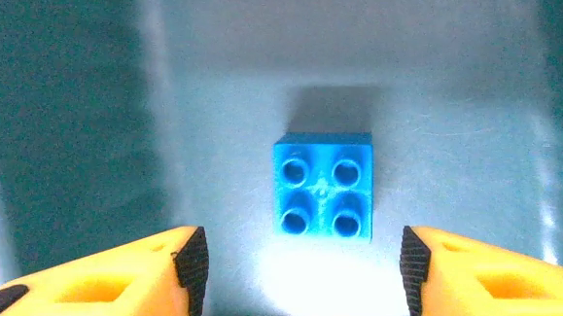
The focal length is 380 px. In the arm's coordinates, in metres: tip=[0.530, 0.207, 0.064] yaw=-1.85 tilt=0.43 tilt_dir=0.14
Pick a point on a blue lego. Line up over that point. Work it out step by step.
Blue lego: at (324, 186)
Where the gripper would land: (319, 210)
Gap right in the image ≈ 0.002 m
Gap up in the image ≈ 0.008 m
Image right, in the arm's axes = (cos(yaw), sin(yaw)) = (cos(-1.85), sin(-1.85)) = (-0.276, -0.961)
Image up, in the arm's axes = (-sin(yaw), cos(yaw)) = (0.961, -0.276)
Move = gap right × image right + gap up × image up = 0.002 × (-0.276, -0.961) + 0.008 × (0.961, -0.276) = (0.007, -0.004) m
Goal = tip + move = (0.530, 0.207) + (0.007, -0.004) = (0.537, 0.203) m
Distance to move = √(0.007² + (-0.004)²) = 0.008 m
Lined up already (within 0.02 m)? 0.008 < 0.02, so yes
